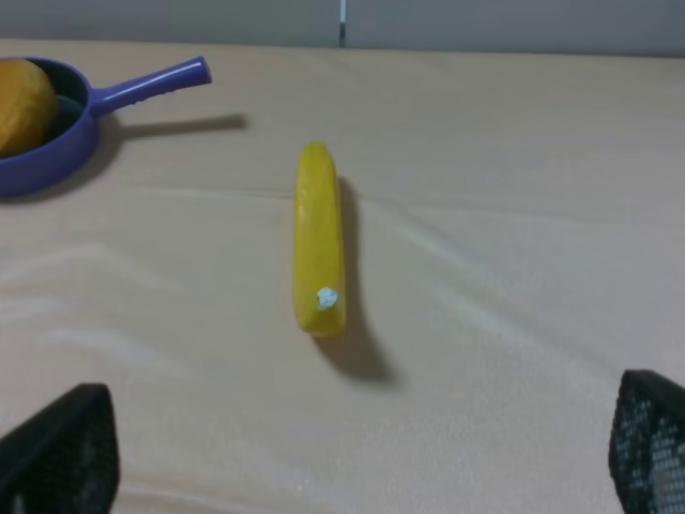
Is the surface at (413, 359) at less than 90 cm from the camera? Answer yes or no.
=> Yes
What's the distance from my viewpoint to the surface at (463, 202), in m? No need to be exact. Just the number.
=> 0.54
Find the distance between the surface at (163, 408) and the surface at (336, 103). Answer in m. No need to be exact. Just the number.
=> 0.33
